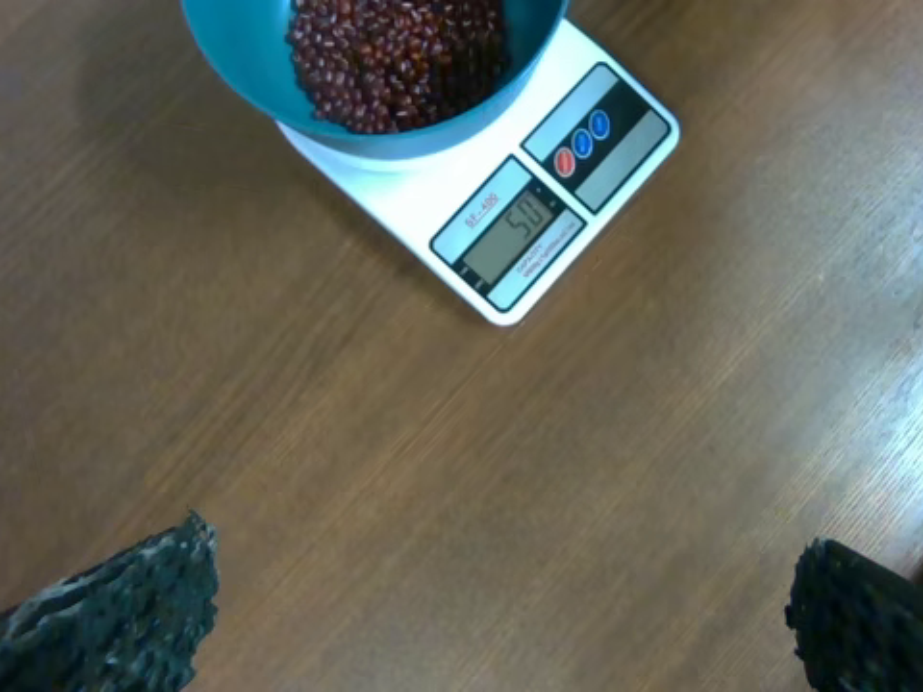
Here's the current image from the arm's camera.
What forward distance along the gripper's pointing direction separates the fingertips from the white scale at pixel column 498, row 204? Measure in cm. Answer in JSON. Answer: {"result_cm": 26.1}
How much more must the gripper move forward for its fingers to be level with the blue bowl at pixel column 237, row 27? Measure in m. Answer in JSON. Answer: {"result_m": 0.250}
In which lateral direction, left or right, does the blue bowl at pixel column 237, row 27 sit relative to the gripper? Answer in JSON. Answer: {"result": "left"}
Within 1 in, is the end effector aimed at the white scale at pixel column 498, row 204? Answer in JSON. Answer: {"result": true}
